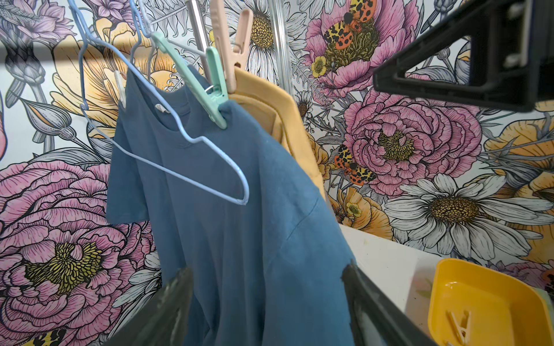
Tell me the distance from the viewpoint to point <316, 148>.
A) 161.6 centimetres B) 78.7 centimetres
B)
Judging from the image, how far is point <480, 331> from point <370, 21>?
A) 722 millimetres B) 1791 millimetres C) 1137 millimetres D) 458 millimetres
A)
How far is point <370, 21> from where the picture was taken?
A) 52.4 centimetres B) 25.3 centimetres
A)
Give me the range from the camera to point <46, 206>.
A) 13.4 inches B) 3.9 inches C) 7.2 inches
A)
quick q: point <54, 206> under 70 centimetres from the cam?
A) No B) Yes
B)
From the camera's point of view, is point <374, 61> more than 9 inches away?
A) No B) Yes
B)
